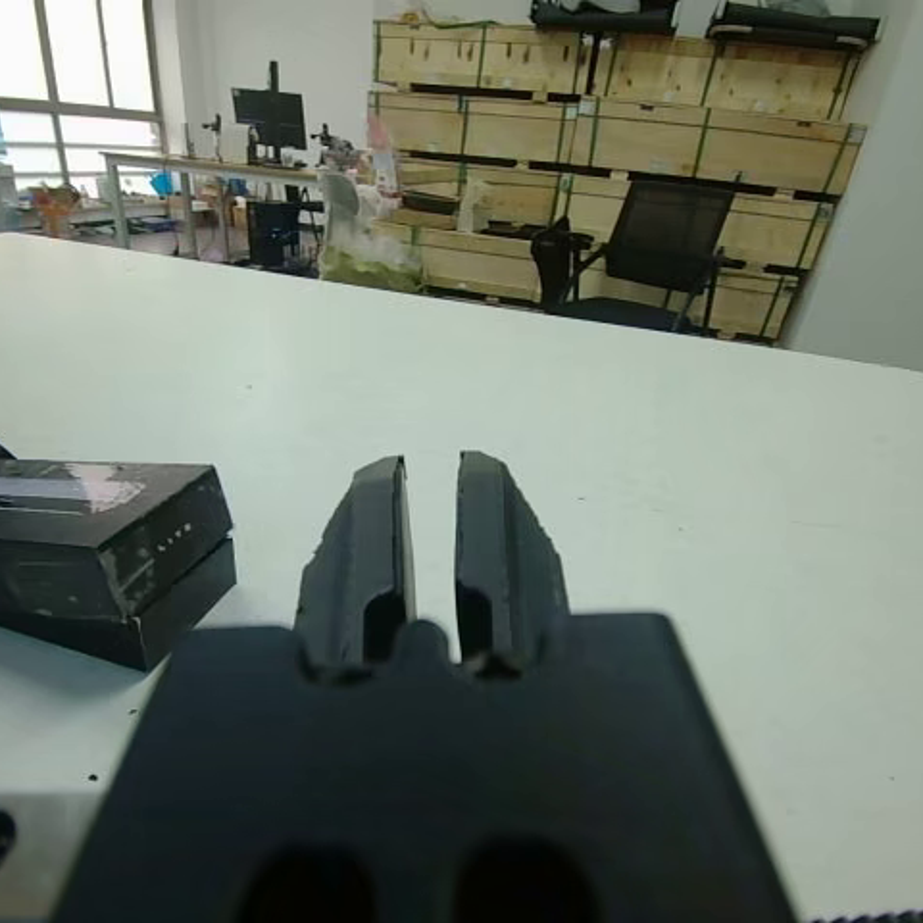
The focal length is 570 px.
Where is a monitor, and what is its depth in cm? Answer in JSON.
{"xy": [277, 116], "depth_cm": 338.1}
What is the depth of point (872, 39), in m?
2.270
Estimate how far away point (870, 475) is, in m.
0.355
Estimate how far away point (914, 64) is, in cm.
196.8
